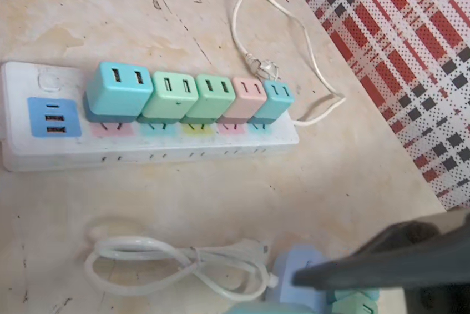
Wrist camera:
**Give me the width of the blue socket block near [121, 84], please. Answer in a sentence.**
Width-wise, the blue socket block near [121, 84] comes in at 4.7 centimetres.

